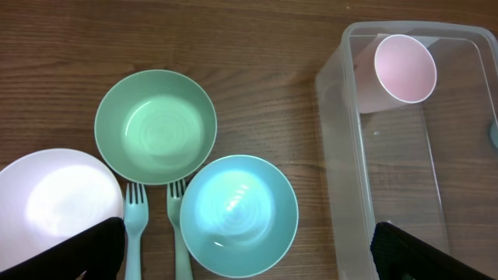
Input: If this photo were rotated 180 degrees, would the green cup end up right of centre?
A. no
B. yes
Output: B
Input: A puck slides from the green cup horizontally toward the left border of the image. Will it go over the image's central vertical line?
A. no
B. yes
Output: A
